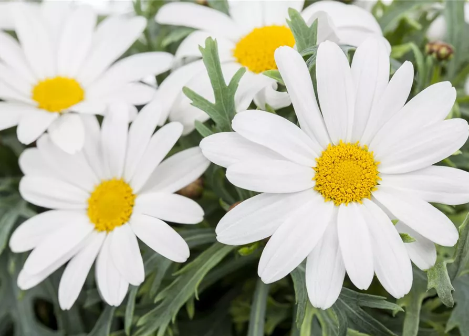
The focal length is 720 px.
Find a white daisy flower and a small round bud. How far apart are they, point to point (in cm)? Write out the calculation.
White daisy flower: pixel (105, 203), depth ≈ 17.4 cm
Small round bud: pixel (439, 50), depth ≈ 18.8 cm
Difference across the image ≈ 9.3 cm
Depth difference = 18.8 - 17.4 = 1.4 cm
Total distance = sqrt(difference across the image^2 + depth difference^2) = sqrt(9.3^2 + 1.4^2) = 9.4 cm
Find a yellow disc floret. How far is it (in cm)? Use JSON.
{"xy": [346, 173], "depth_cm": 14.8}
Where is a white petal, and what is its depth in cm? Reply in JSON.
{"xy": [368, 81], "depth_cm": 14.8}
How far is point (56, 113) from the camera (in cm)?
17.9
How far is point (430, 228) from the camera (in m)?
0.142
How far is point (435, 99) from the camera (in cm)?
14.4
